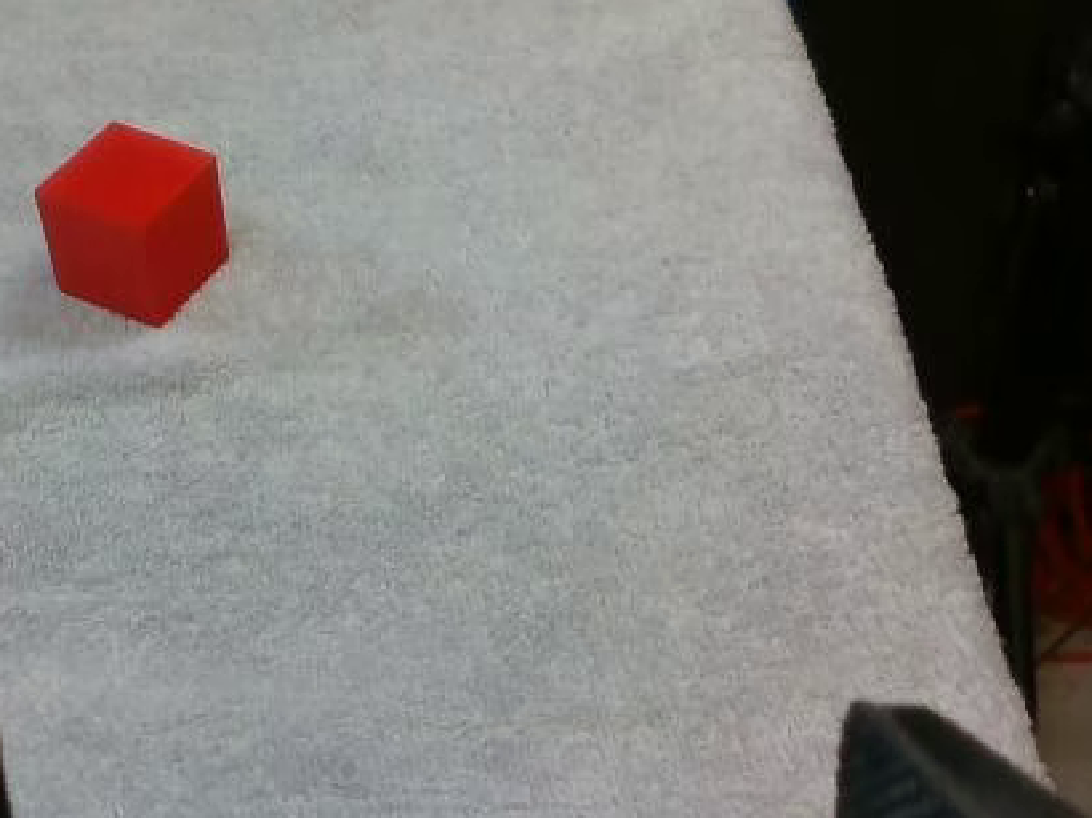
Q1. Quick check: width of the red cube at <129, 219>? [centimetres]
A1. roughly 6.1cm

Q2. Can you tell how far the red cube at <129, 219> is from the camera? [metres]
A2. roughly 0.465m

